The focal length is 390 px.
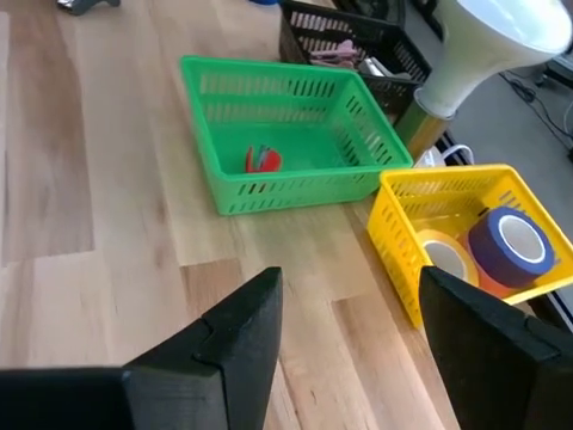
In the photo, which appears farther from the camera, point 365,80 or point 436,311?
point 365,80

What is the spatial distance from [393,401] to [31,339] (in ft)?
0.660

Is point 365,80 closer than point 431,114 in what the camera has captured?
No

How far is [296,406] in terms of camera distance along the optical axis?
21.7cm

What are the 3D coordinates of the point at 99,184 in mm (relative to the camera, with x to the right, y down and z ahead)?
(-121, -20, 263)

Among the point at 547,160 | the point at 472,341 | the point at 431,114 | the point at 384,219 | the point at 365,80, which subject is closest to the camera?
the point at 472,341

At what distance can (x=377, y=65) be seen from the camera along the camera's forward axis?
0.416 metres

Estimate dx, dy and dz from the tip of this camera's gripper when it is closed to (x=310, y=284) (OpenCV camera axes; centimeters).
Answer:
(-0.3, 2.9, 15.8)

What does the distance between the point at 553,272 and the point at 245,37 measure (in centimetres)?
36.9

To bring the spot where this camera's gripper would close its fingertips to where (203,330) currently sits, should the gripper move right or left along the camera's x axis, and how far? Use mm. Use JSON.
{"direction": "left", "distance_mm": 35}

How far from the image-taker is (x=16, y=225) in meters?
0.232

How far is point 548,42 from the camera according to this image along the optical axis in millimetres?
218

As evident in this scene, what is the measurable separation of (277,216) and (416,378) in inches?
5.77

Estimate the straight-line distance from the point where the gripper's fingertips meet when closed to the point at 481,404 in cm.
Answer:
4.4

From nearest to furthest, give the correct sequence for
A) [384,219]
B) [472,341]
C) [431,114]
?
[472,341]
[384,219]
[431,114]

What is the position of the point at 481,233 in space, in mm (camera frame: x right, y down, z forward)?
(150, 14, 285)

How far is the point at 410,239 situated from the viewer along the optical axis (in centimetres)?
24.6

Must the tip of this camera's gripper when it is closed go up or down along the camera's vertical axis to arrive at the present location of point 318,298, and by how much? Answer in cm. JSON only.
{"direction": "down", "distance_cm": 3.7}

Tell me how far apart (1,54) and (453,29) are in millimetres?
320

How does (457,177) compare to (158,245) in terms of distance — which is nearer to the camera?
(158,245)

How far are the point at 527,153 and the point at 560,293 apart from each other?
8.045ft

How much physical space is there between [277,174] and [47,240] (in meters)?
0.136

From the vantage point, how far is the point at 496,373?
66 millimetres

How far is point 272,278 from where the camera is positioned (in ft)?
0.317

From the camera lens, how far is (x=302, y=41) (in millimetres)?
413

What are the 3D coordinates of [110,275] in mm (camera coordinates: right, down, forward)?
(-100, 34, 230)

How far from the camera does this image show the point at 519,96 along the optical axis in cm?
283.9
